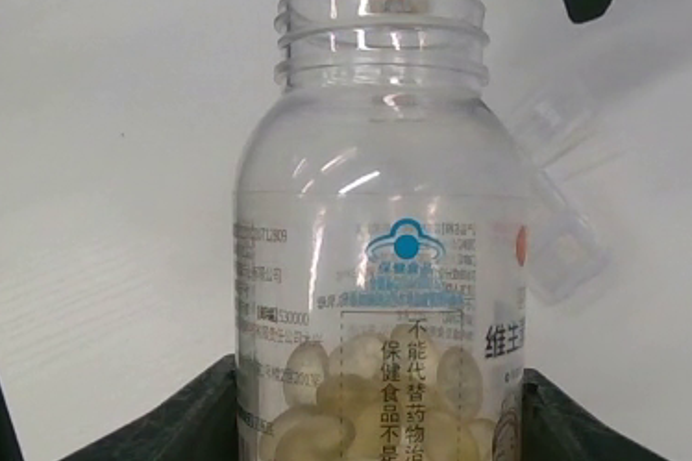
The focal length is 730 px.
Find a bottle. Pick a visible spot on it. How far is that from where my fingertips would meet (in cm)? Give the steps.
Where the fingertips would meet: at (379, 381), depth ≈ 14.9 cm
Bottle: at (383, 187), depth ≈ 10.4 cm
Ahead = object depth - fingertip depth = 10.4 - 14.9 = -4.5 cm
Right of the fingertips ≈ 0.1 cm
Down from the fingertips ≈ -3.3 cm
Total distance = √(ahead² + right² + down²) = √((-4.5)² + 0.1² + (-3.3)²) = 5.6 cm
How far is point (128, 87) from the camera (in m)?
0.391
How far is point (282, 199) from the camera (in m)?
0.107
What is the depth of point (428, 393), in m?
0.106
